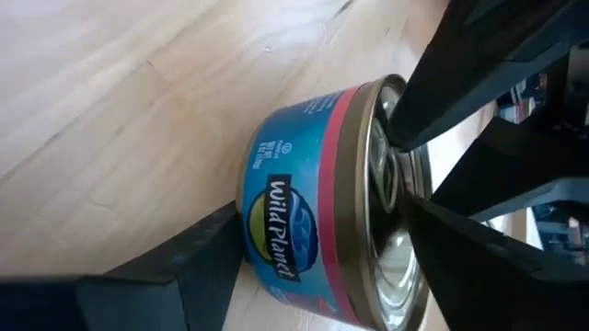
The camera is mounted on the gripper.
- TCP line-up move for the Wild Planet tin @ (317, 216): 0.004 m left, 0.015 m up
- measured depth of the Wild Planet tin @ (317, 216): 0.080 m
